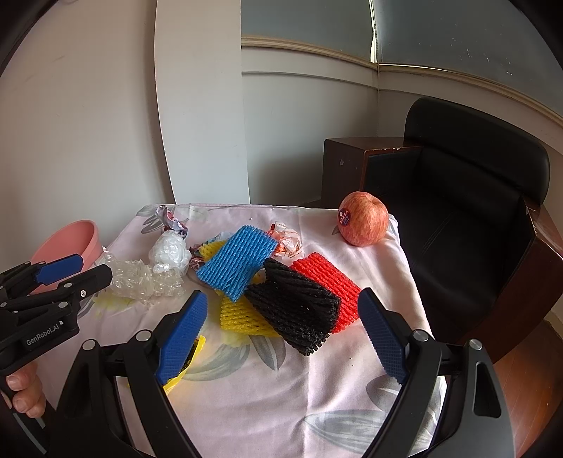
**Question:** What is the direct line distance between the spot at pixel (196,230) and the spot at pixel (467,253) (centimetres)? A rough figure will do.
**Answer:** 76 cm.

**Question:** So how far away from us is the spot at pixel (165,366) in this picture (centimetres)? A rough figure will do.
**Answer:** 6 cm.

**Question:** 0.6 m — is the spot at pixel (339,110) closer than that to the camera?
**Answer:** No.

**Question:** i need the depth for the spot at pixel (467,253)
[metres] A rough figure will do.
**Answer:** 0.51 m.

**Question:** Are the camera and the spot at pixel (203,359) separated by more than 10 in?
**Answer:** No.

